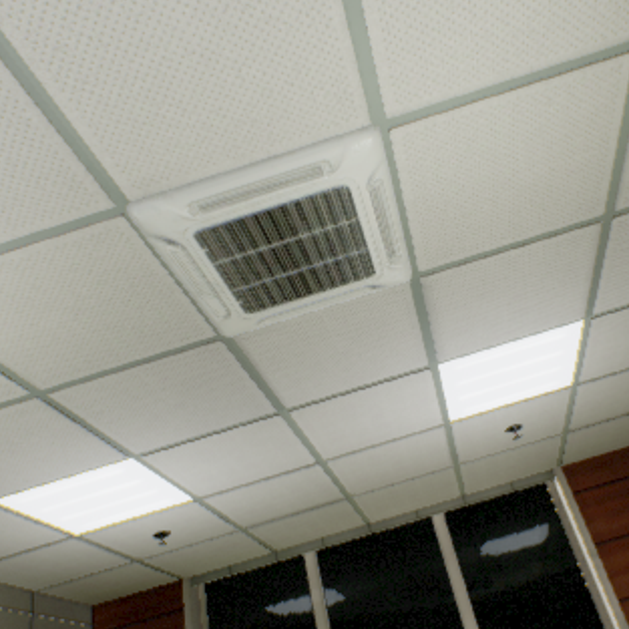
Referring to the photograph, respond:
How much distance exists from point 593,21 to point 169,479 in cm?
388

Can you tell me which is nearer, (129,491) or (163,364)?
(163,364)

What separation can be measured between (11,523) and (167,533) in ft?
4.23

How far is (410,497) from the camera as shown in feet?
20.2

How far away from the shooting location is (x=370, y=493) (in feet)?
19.0

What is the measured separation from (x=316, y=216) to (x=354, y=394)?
70.3 inches

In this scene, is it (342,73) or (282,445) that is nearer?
(342,73)

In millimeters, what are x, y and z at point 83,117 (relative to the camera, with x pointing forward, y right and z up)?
(2119, -736, 636)

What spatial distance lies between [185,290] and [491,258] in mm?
1496

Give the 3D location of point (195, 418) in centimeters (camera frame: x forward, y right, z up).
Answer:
(397, -70, -63)

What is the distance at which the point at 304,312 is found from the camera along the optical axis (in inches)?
125

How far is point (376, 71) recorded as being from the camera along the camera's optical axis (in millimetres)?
2161

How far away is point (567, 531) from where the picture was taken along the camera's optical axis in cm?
619

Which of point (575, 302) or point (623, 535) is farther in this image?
point (623, 535)

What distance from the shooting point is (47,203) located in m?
2.39

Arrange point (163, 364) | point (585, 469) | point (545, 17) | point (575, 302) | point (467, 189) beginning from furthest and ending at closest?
1. point (585, 469)
2. point (575, 302)
3. point (163, 364)
4. point (467, 189)
5. point (545, 17)

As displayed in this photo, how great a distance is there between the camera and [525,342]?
157 inches

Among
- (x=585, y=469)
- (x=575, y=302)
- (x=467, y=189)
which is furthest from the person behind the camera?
(x=585, y=469)

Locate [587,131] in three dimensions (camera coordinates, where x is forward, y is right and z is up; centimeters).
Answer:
(257, 114, 76)

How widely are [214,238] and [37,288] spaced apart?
0.78 metres

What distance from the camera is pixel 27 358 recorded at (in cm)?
314

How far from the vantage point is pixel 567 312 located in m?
3.78

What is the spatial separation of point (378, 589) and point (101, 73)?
576 centimetres
